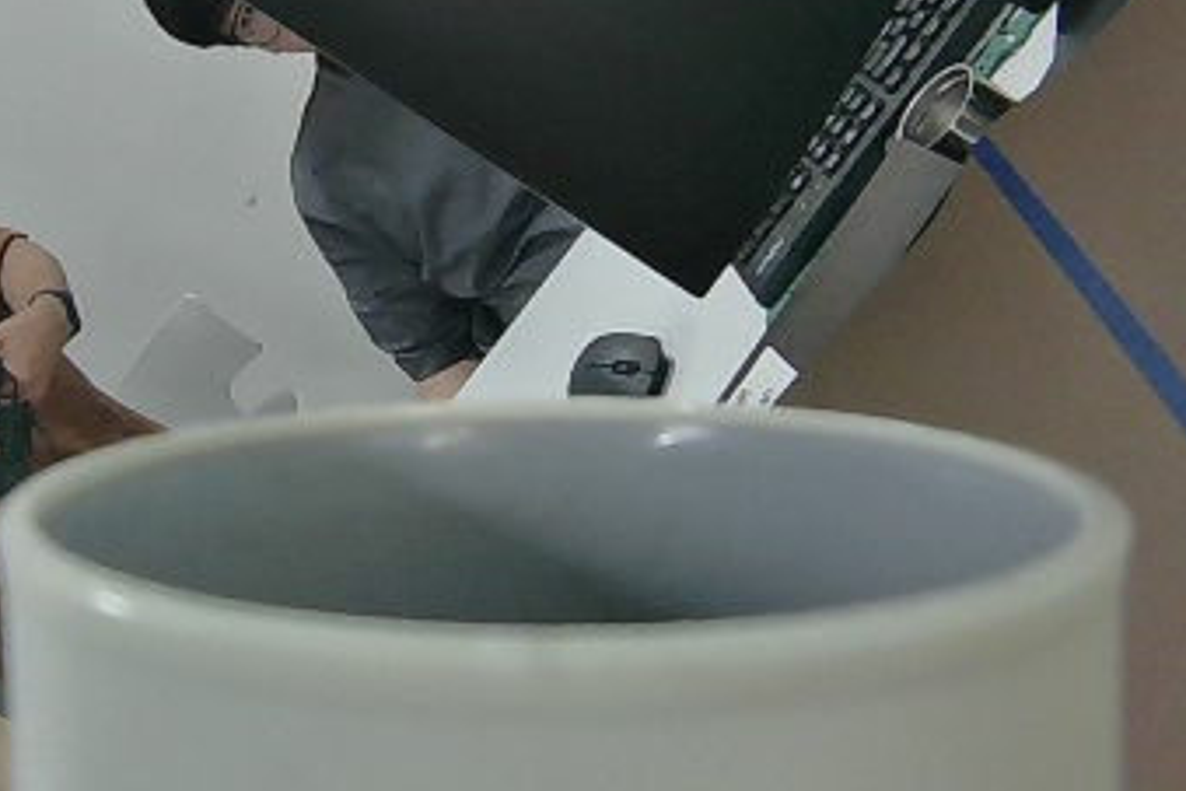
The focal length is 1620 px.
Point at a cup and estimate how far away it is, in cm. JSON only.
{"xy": [509, 708], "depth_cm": 10.1}
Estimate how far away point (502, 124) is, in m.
0.742
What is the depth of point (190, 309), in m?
2.410
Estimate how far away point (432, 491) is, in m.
0.183
